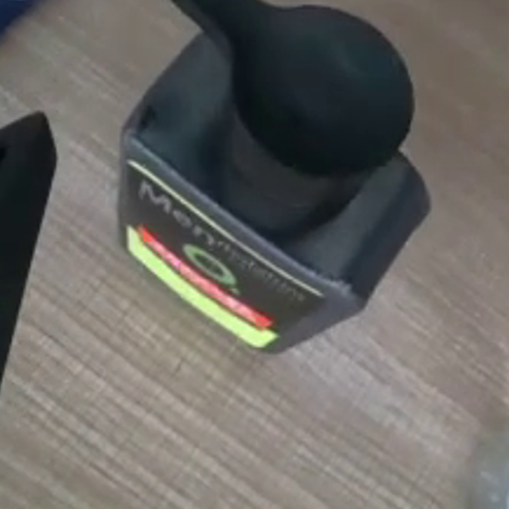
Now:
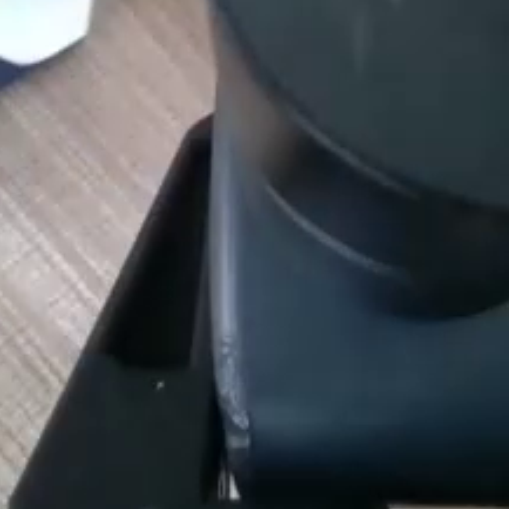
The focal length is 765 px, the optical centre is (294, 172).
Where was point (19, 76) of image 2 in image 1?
[24, 10]
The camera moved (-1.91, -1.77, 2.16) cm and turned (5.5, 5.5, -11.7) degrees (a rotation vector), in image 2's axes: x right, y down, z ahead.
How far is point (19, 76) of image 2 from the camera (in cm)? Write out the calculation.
In image 1: (24, 10)
Lens distortion: small
With the camera's turn undone = (24, 10) rotated by (-5.5, -5.5, 11.7) degrees = (-23, 21)
Parallax in y = 21 - 76 = -55 px
Pixels from centre = 21 - 172 = -151 px
Depth = (focal length * move down - pixels from centre * move ahead) / parallax = (765 * (-1.77) - (-151) * 2.16) / (-55) = (-1354.05 - (-326.16)) / (-55) = -1027.89 / (-55) = 18.7 cm
